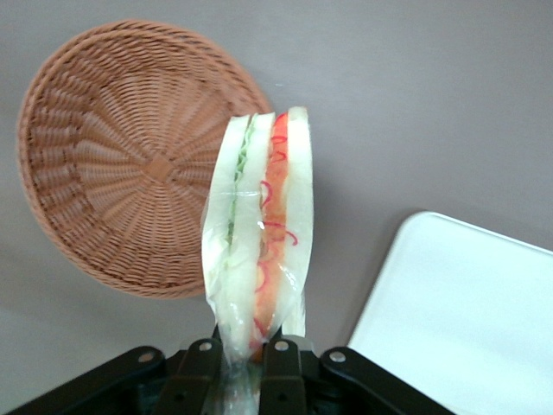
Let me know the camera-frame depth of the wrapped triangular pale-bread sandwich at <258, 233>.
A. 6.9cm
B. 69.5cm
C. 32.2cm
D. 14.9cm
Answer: D.
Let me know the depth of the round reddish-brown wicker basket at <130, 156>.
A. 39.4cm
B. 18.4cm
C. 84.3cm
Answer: A.
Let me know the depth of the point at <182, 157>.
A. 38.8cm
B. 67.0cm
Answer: A.
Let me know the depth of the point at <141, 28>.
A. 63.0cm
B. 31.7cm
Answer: B.
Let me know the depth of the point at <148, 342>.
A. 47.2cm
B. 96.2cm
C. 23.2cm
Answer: A.
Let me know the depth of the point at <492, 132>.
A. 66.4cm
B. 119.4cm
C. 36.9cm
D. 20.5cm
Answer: C.
